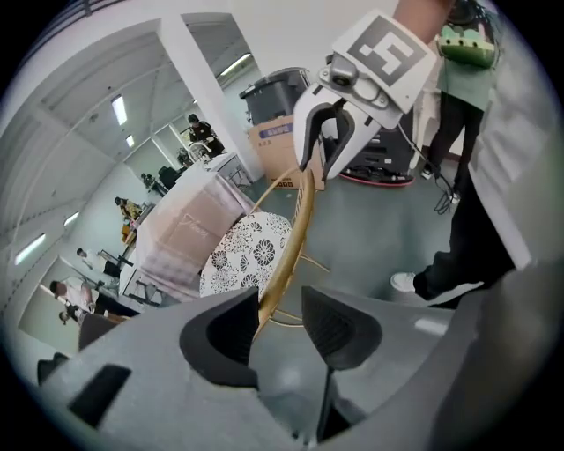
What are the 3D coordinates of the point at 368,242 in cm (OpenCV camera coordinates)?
(55.0, 12.6, 75.4)

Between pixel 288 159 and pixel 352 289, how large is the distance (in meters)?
1.10

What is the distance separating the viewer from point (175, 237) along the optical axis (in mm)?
519

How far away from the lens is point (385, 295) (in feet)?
1.81

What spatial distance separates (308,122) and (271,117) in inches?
48.69

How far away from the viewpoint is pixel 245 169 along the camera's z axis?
1.63 meters

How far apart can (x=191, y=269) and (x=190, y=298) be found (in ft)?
0.56

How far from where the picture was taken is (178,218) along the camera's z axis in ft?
1.68

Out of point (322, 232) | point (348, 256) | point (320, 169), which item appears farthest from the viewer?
point (320, 169)

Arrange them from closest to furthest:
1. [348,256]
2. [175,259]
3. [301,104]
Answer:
[301,104]
[175,259]
[348,256]

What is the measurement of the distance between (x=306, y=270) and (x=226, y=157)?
1.45m

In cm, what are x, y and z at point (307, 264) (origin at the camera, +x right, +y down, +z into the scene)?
(16.3, 27.4, 83.7)

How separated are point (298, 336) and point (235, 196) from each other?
0.86 m

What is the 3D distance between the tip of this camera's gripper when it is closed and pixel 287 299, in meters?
0.76

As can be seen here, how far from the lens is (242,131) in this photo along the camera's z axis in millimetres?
1354

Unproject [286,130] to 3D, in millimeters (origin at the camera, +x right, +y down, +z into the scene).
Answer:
(37, -719, 916)

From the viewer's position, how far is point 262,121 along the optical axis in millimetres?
1125

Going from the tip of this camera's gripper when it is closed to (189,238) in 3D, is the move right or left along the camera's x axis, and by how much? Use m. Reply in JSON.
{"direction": "left", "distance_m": 0.463}

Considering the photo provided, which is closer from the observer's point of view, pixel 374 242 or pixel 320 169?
pixel 374 242

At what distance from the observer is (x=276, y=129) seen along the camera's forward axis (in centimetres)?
94.0

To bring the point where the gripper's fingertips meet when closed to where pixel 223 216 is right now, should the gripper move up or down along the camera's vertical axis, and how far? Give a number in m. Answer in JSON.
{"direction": "up", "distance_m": 0.090}

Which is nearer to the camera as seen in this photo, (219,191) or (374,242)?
(219,191)

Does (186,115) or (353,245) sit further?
(186,115)

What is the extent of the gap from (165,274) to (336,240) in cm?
100.5

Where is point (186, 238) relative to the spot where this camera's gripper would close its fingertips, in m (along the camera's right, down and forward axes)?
(-0.473, 0.022, 0.454)

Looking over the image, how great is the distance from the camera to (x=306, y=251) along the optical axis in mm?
896

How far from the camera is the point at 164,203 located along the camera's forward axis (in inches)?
28.95
